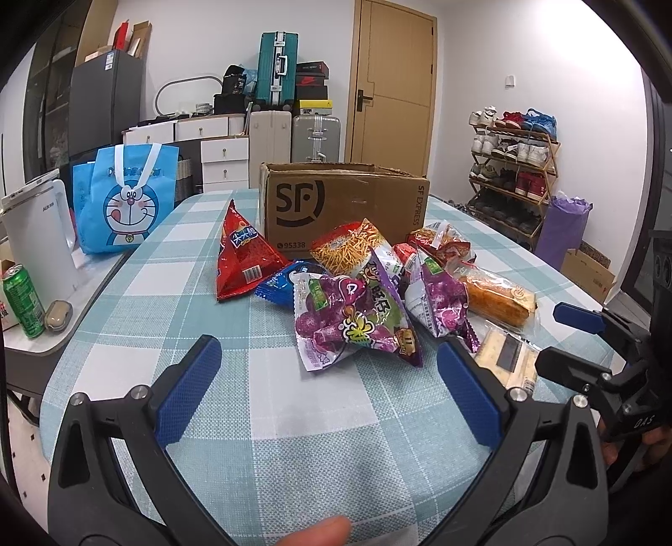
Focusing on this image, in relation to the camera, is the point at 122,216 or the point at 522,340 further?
the point at 122,216

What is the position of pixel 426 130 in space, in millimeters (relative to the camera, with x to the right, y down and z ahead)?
(1062, -1418, 2384)

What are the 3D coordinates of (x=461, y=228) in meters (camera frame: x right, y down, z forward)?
(0.280, -0.071, 0.489)

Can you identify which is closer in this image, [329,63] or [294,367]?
[294,367]

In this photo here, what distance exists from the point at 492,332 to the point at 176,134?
2005mm

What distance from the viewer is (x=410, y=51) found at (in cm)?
190.0

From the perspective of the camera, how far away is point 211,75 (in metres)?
1.600

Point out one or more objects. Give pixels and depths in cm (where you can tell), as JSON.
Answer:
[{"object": "red triangular bag", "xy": [244, 256], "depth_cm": 24.5}, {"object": "green can", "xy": [23, 300]}, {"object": "open SF cardboard box", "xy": [345, 206], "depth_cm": 29.5}, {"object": "shoe rack", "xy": [513, 177], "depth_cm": 138.2}, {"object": "orange stick-snack bag", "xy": [357, 248], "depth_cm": 21.0}, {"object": "white kettle", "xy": [38, 235]}]

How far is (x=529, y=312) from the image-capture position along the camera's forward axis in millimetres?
190

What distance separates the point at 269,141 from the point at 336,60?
44.46 inches

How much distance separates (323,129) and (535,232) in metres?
1.618

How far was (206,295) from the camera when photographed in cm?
23.8

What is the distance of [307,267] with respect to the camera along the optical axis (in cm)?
23.0

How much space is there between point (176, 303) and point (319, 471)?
0.659 ft

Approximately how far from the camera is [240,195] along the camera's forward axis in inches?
23.82

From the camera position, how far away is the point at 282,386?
0.511 feet

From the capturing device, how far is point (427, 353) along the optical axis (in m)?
0.188

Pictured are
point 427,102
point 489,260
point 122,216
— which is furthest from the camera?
point 427,102
